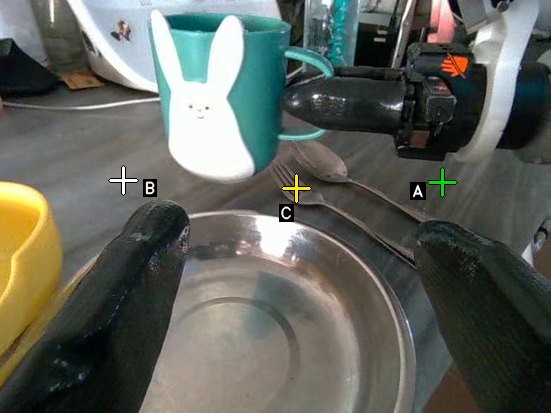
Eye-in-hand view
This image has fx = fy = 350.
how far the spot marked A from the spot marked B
Around 0.285 m.

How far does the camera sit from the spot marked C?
Around 0.296 m.

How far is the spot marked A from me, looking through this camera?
Around 0.318 m.

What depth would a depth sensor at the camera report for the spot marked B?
Around 0.306 m.

